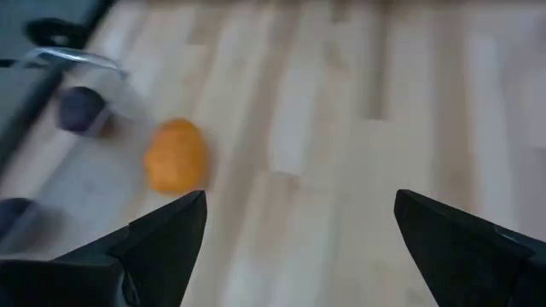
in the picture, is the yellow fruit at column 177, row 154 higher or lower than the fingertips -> In the picture, the yellow fruit at column 177, row 154 appears higher than the fingertips.
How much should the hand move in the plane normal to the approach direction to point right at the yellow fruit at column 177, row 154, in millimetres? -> You'd move 111 millimetres to the left and 39 millimetres down.
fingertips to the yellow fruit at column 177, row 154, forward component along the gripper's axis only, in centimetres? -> Something like 16.8 centimetres.
